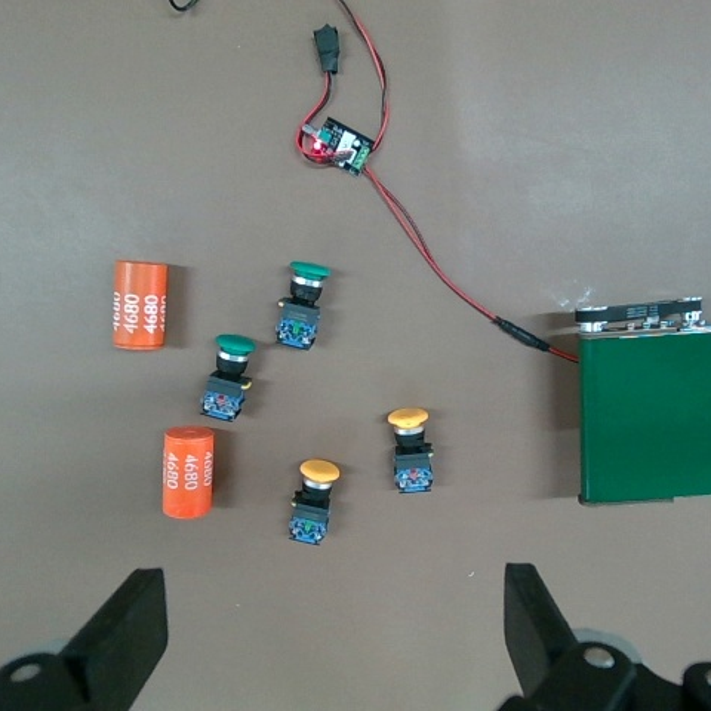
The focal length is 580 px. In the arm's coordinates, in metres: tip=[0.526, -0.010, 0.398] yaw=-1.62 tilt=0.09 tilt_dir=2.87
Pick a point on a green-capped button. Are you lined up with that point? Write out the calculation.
Green-capped button: at (233, 344)
Where the gripper would land: (372, 354)
Gap right in the image: about -0.129 m
Gap up in the image: about 0.017 m
Image right, in the arm's axes = (cos(yaw), sin(yaw)) = (cos(-1.62), sin(-1.62)) = (-0.049, -0.999)
Image up, in the arm's axes = (-sin(yaw), cos(yaw)) = (0.999, -0.049)
Move = gap right * image right + gap up * image up = -0.129 * (-0.049, -0.999) + 0.017 * (0.999, -0.049) = (0.023, 0.128) m
New position = tip + move = (0.526, -0.010) + (0.023, 0.128) = (0.549, 0.118) m
Length of the move = sqrt(0.023^2 + 0.128^2) = 0.130 m
Lined up (within 0.02 m)? 0.130 >= 0.02, so no
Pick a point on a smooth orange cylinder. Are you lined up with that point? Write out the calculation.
Smooth orange cylinder: at (138, 282)
Where the gripper would land: (372, 354)
Gap right in the image: about -0.209 m
Gap up in the image: about 0.076 m
Image right, in the arm's axes = (cos(yaw), sin(yaw)) = (cos(-1.62), sin(-1.62)) = (-0.049, -0.999)
Image up, in the arm's axes = (-sin(yaw), cos(yaw)) = (0.999, -0.049)
Move = gap right * image right + gap up * image up = -0.209 * (-0.049, -0.999) + 0.076 * (0.999, -0.049) = (0.086, 0.205) m
New position = tip + move = (0.526, -0.010) + (0.086, 0.205) = (0.612, 0.195) m
Length of the move = sqrt(0.086^2 + 0.205^2) = 0.222 m
Lined up (within 0.02 m)? 0.222 >= 0.02, so no
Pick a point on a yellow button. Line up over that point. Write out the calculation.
Yellow button: at (316, 470)
Where the gripper would land: (372, 354)
Gap right in the image: about -0.057 m
Gap up in the image: about -0.110 m
Image right, in the arm's axes = (cos(yaw), sin(yaw)) = (cos(-1.62), sin(-1.62)) = (-0.049, -0.999)
Image up, in the arm's axes = (-sin(yaw), cos(yaw)) = (0.999, -0.049)
Move = gap right * image right + gap up * image up = -0.057 * (-0.049, -0.999) + (-0.110) * (0.999, -0.049) = (-0.107, 0.062) m
New position = tip + move = (0.526, -0.010) + (-0.107, 0.062) = (0.419, 0.052) m
Length of the move = sqrt((-0.107)^2 + 0.062^2) = 0.124 m
Lined up already (within 0.02 m)? 0.124 >= 0.02, so no
